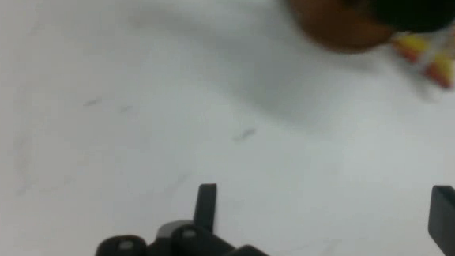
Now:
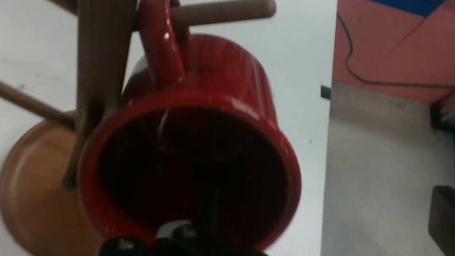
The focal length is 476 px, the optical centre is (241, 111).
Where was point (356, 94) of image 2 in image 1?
out of view
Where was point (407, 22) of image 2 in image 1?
out of view
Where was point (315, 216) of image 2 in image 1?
out of view
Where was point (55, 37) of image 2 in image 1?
out of view
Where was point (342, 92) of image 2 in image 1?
out of view
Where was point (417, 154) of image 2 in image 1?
out of view
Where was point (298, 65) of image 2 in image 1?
out of view
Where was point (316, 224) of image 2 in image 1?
out of view
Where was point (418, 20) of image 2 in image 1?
out of view
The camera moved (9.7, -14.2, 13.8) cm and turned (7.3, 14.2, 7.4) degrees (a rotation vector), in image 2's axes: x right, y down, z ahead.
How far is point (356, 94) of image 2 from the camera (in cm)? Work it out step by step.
In image 1: out of view, so can't triangulate
Estimated depth: about 129.6 cm
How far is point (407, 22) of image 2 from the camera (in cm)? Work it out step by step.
In image 1: out of view, so can't triangulate
Estimated depth: about 105.9 cm
